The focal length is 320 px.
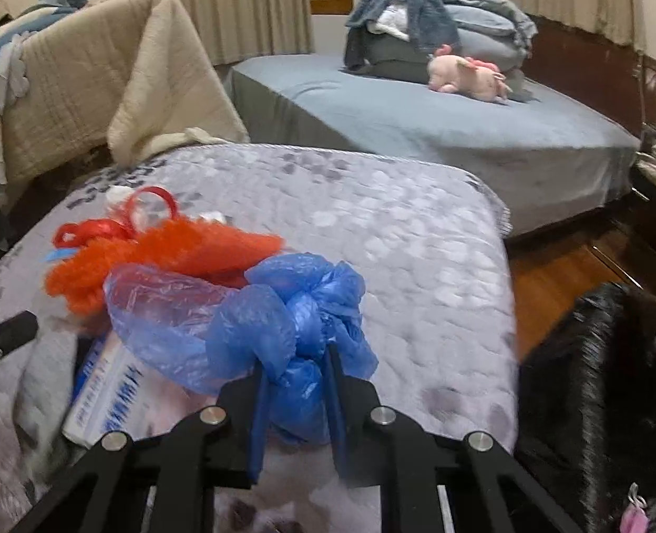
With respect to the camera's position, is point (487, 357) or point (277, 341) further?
point (487, 357)

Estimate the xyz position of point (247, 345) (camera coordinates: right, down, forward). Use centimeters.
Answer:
(-2.6, 2.5, 10.0)

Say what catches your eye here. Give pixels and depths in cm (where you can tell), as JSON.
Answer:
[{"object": "black trash bag", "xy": [622, 379]}, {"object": "crumpled blue plastic bag", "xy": [275, 321], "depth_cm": 10.1}]

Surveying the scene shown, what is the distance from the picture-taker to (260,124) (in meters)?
1.30

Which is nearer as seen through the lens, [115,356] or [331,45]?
[115,356]

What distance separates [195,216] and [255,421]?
275mm

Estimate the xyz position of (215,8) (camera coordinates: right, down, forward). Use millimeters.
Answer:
(-740, -1857, 1642)

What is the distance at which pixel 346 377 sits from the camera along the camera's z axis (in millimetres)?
96

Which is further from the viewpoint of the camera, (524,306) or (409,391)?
(524,306)

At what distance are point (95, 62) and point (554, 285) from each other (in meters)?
1.36

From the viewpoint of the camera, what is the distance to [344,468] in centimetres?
6.7

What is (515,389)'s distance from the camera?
171 mm

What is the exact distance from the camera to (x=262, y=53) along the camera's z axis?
201.7cm

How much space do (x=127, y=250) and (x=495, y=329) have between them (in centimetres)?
23.3

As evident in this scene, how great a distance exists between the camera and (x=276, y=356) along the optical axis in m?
0.10

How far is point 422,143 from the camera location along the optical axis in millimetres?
588

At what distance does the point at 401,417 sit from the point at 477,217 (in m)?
0.27

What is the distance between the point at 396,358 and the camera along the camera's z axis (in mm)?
190
